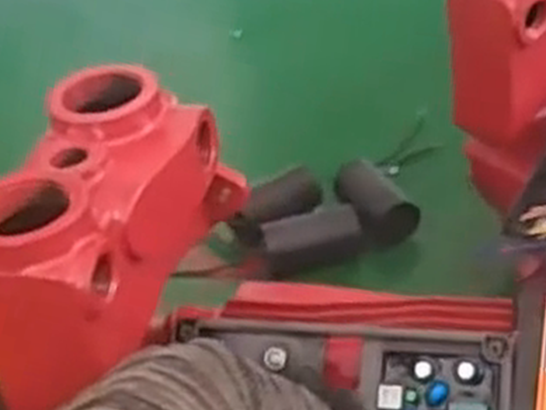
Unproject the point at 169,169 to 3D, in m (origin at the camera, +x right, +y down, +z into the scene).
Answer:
(-0.038, -0.013, 0.400)

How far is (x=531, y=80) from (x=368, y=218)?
0.169 meters

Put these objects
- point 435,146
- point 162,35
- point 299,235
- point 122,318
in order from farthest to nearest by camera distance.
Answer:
point 162,35, point 435,146, point 299,235, point 122,318

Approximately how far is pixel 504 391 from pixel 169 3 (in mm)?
2649

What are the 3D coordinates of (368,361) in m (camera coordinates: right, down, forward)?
(0.035, 0.057, 0.392)

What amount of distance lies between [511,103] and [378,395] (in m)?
0.180

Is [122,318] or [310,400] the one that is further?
[122,318]

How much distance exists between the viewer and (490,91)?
0.501m

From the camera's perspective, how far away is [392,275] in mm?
672

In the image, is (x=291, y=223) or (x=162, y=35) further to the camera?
(x=162, y=35)

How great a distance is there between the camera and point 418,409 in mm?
376

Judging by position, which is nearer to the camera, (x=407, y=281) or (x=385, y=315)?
(x=385, y=315)

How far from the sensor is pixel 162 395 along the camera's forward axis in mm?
313

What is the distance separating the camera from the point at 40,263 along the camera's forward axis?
1.145 ft

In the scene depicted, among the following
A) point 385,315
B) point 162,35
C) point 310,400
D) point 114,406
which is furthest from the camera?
point 162,35

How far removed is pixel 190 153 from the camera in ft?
1.349

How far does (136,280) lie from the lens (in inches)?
15.51

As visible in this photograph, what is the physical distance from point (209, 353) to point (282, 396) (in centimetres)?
2.7

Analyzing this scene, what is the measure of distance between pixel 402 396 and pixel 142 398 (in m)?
0.107

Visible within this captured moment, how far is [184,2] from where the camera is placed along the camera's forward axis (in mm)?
2923

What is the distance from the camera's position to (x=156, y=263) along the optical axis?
40.4 centimetres

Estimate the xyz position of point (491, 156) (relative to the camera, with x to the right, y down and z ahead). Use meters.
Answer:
(0.114, -0.025, 0.551)
